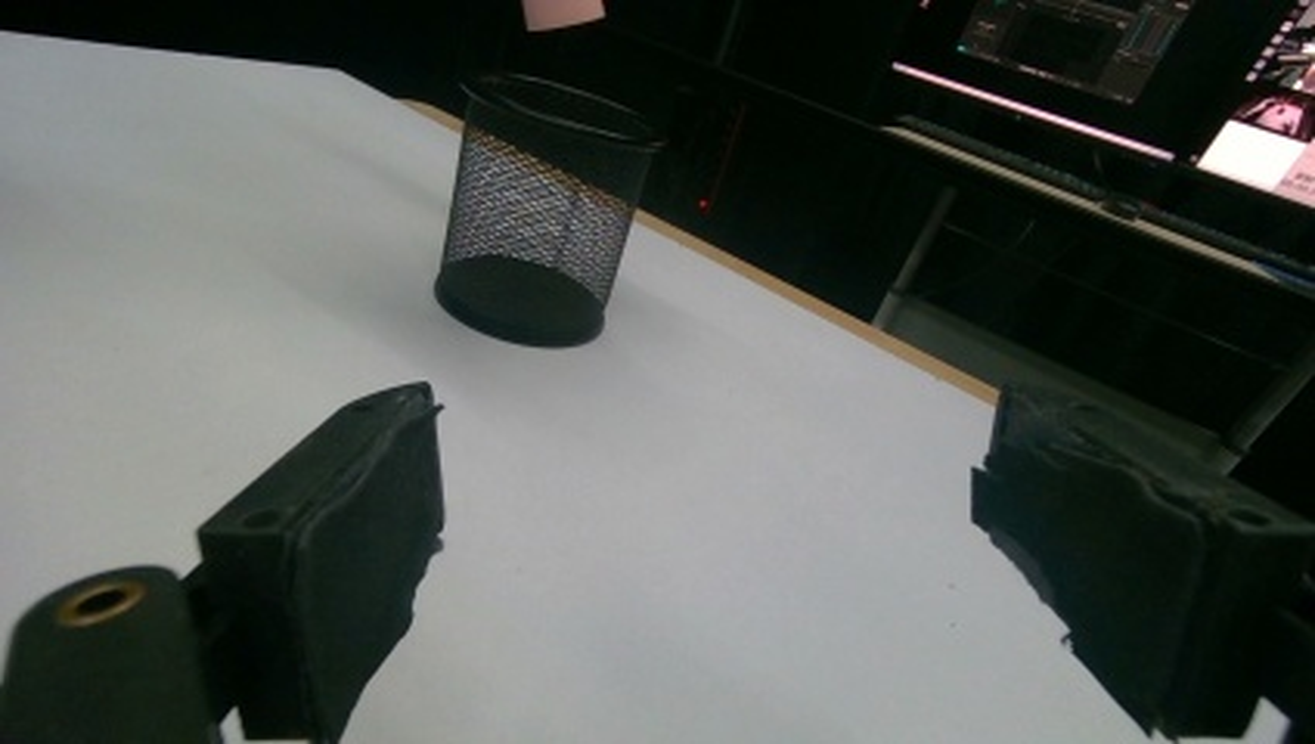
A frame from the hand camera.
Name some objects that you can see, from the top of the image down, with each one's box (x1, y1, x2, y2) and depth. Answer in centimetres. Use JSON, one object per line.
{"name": "computer monitor", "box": [893, 0, 1312, 164], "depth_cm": 131.2}
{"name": "black mesh pen holder", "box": [434, 74, 658, 347], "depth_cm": 26.5}
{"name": "black keyboard", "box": [896, 115, 1107, 202], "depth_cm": 131.0}

